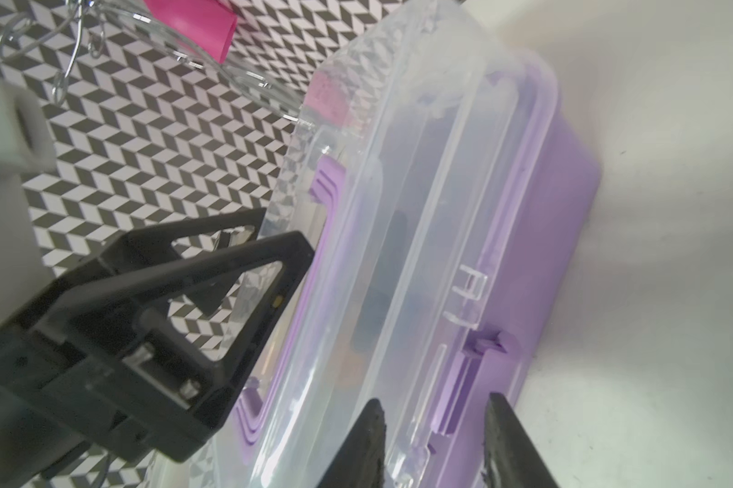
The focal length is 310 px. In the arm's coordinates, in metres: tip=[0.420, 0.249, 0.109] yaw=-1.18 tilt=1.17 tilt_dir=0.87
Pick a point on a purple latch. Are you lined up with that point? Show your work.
Purple latch: at (471, 381)
Spot straight below the gripper: (554, 412)
Error right in the picture: about -0.007 m
Error up in the picture: about 0.010 m
Picture right, in the arm's axes = (cos(yaw), sin(yaw)) = (cos(-1.18), sin(-1.18)) = (0.381, -0.925)
Picture up, in the arm's axes = (-sin(yaw), cos(yaw)) = (0.925, 0.381)
Move = error right * picture right + error up * picture up = -0.007 * (0.381, -0.925) + 0.010 * (0.925, 0.381) = (0.007, 0.010) m
Target = tip + move = (0.420, 0.249) + (0.007, 0.010) = (0.427, 0.259) m
Length of the move = sqrt(0.007^2 + 0.010^2) = 0.012 m
Lined up (within 0.02 m)? 0.012 < 0.02, so yes
